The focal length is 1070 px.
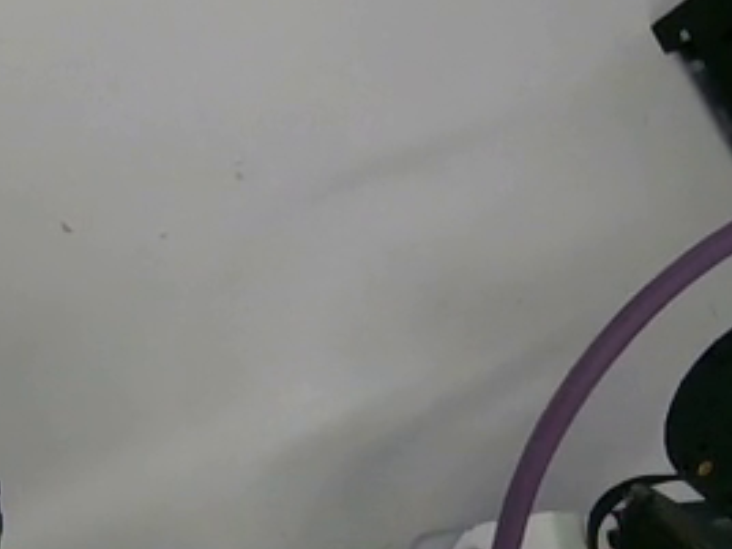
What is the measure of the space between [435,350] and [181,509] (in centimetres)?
14.2

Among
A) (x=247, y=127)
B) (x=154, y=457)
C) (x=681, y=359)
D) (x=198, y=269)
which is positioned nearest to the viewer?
(x=154, y=457)

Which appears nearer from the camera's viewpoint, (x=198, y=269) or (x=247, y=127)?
(x=198, y=269)

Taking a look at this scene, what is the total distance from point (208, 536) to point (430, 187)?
0.665ft

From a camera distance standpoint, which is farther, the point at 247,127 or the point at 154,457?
the point at 247,127

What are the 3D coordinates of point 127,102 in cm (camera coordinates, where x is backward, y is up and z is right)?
(-44.1, 6.9, -9.8)

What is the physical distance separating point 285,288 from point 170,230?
0.053 metres

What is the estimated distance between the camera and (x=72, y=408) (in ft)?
1.250

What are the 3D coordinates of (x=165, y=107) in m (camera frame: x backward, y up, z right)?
(-0.450, 0.068, -0.083)

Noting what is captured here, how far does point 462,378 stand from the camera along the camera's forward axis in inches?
18.77

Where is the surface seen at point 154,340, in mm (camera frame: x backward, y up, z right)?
(-408, -26, -81)

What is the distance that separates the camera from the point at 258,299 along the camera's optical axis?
1.438 ft

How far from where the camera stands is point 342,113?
0.499 metres

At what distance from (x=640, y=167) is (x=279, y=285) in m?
0.245

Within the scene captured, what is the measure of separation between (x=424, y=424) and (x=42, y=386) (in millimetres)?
163

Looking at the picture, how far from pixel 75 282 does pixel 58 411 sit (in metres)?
0.051

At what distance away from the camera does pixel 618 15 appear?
0.634 m

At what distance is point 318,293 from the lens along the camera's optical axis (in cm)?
45.4

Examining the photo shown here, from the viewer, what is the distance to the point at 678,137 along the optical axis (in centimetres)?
62.1

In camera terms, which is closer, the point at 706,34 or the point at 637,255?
the point at 637,255

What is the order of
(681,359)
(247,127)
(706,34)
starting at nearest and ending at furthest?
(247,127) → (681,359) → (706,34)

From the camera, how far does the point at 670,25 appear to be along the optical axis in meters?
0.637

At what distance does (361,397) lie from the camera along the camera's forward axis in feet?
1.464
